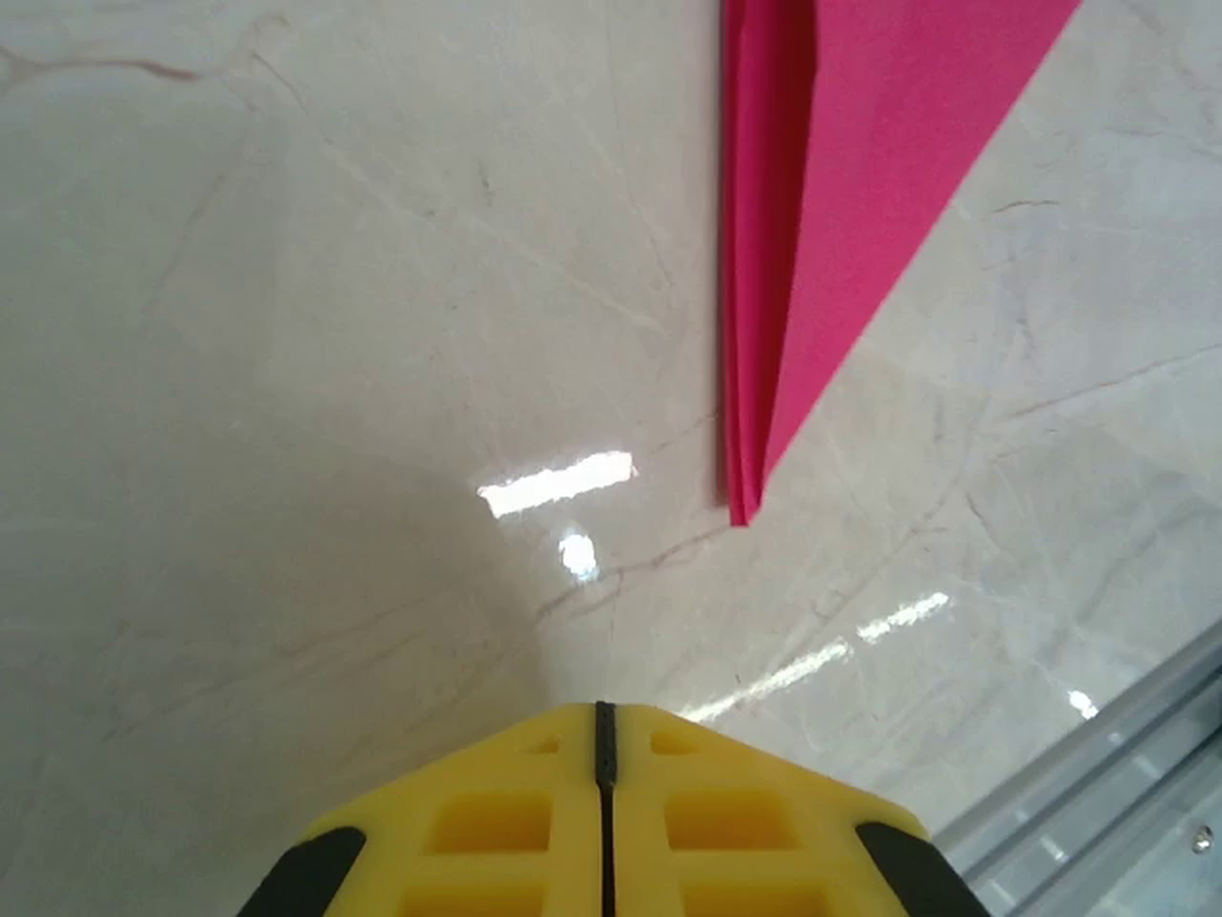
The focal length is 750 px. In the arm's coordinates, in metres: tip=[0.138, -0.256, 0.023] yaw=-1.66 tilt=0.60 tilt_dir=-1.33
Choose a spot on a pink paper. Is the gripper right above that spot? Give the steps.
Pink paper: at (860, 106)
Where the gripper would land: (568, 709)
Error right in the image ≈ 0.042 m
Error up in the image ≈ 0.077 m
Image right, in the arm's axes = (cos(yaw), sin(yaw)) = (cos(-1.66), sin(-1.66)) = (-0.089, -0.996)
Image up, in the arm's axes = (-sin(yaw), cos(yaw)) = (0.996, -0.089)
Move = error right · image right + error up · image up = 0.042 · (-0.089, -0.996) + 0.077 · (0.996, -0.089) = (0.073, -0.049) m
New position = tip + move = (0.138, -0.256) + (0.073, -0.049) = (0.211, -0.305) m
Length of the move = √(0.073² + (-0.049)²) = 0.088 m
Lined up (within 0.02 m)? 0.088 ≥ 0.02, so no
